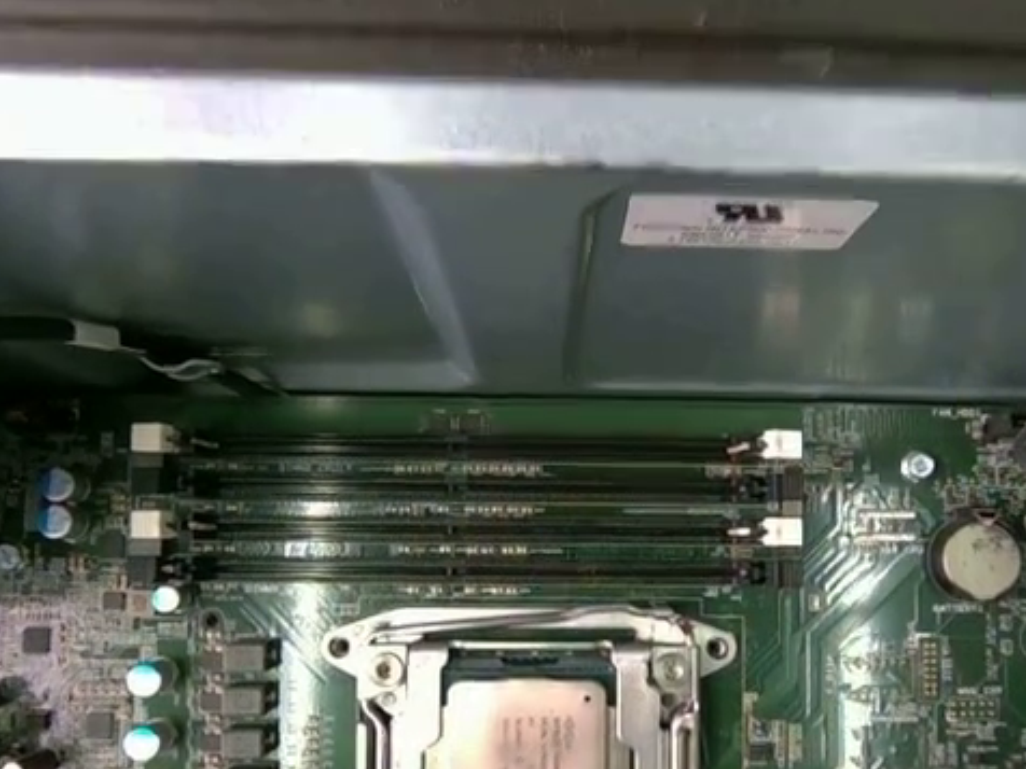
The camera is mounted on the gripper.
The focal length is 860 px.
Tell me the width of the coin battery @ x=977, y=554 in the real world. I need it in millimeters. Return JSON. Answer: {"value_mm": 23}
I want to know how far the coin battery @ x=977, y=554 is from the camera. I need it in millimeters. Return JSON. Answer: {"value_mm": 213}
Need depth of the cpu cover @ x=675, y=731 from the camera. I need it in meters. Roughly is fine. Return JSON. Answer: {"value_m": 0.21}
